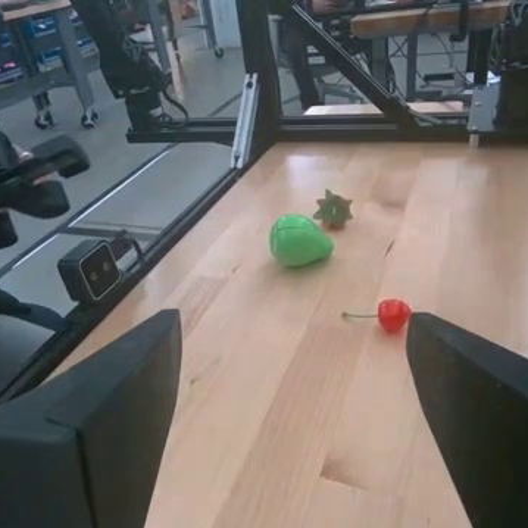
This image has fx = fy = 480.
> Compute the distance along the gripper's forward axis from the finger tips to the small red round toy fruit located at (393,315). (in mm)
228 millimetres.
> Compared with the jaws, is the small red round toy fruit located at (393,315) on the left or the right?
Right.
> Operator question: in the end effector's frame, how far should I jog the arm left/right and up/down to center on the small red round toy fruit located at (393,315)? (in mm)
Right 96 millimetres / down 109 millimetres.
